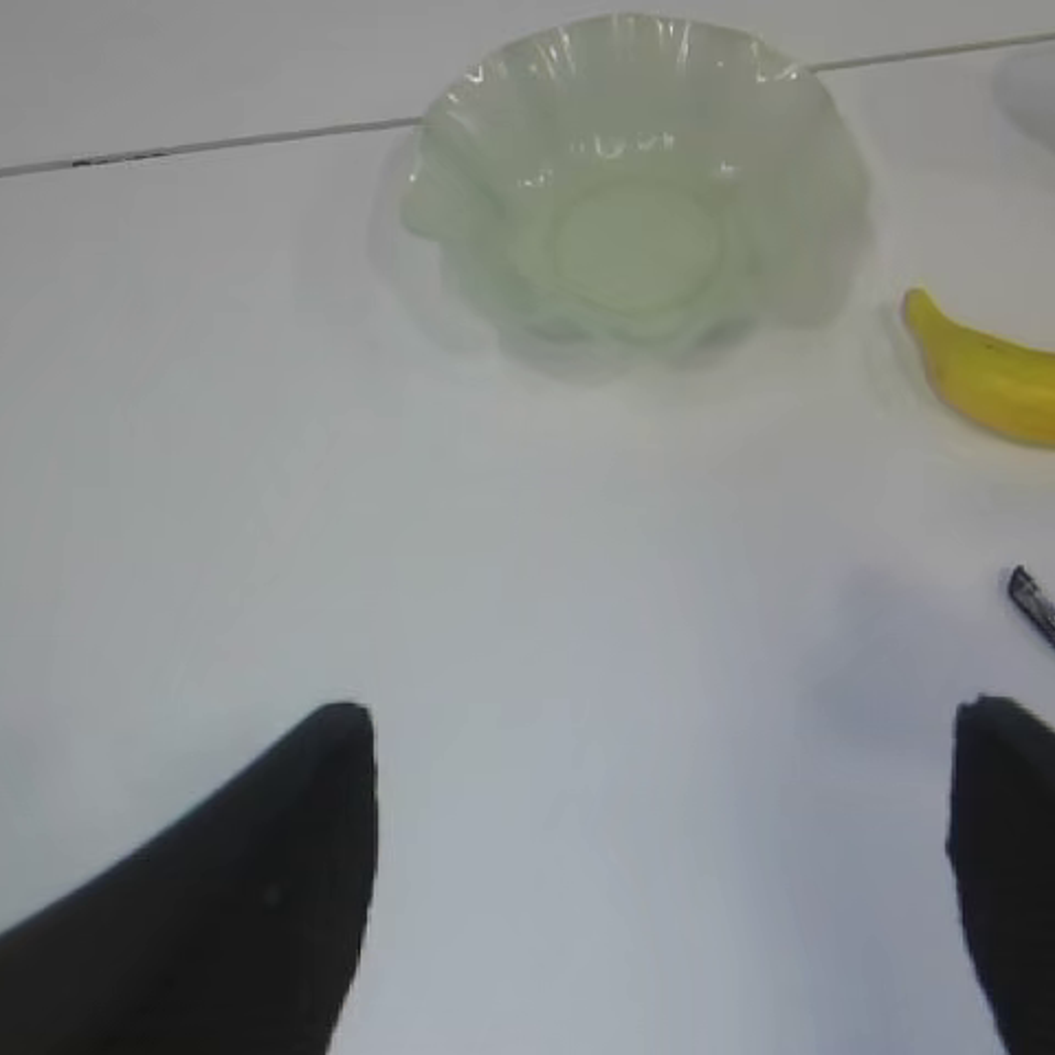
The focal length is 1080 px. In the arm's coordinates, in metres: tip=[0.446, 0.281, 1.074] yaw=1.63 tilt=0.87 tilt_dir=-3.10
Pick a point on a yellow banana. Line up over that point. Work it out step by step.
Yellow banana: pixel (1040, 396)
Spot straight below the gripper: (638, 1004)
Offset right in the image ≈ 0.173 m
Offset up in the image ≈ 0.239 m
Image right, in the arm's axes = (cos(yaw), sin(yaw)) = (cos(1.63), sin(1.63)) = (-0.059, 0.998)
Image up, in the arm's axes = (-sin(yaw), cos(yaw)) = (-0.998, -0.059)
Move = offset right · image right + offset up · image up = 0.173 · (-0.059, 0.998) + 0.239 · (-0.998, -0.059) = (-0.249, 0.159) m
Goal = tip + move = (0.446, 0.281) + (-0.249, 0.159) = (0.197, 0.440) m
Distance to move = √((-0.249)² + 0.159²) = 0.295 m
Already lined up (within 0.02 m)? 0.295 ≥ 0.02, so no
